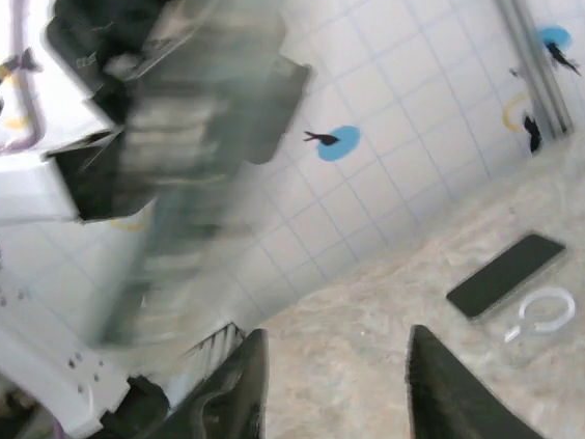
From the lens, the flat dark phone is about 489 mm away.
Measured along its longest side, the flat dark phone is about 142 mm.
